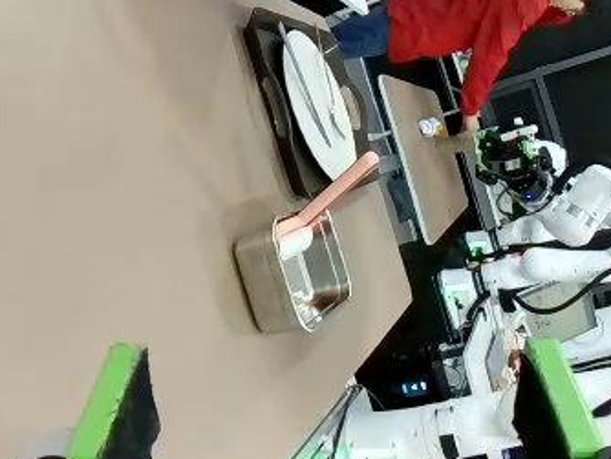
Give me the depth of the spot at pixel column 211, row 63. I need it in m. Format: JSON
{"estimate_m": 0.753}
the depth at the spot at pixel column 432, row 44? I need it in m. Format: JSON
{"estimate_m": 2.224}
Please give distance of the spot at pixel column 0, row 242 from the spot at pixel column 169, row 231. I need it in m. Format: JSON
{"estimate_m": 0.201}
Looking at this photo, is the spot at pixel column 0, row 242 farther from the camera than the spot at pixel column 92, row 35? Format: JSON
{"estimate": false}
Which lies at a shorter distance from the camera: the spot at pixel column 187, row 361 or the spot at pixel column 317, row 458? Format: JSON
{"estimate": "spot at pixel column 187, row 361"}
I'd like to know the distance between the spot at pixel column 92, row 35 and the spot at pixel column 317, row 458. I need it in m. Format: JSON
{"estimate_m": 0.776}
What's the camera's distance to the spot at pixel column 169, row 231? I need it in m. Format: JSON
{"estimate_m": 0.589}
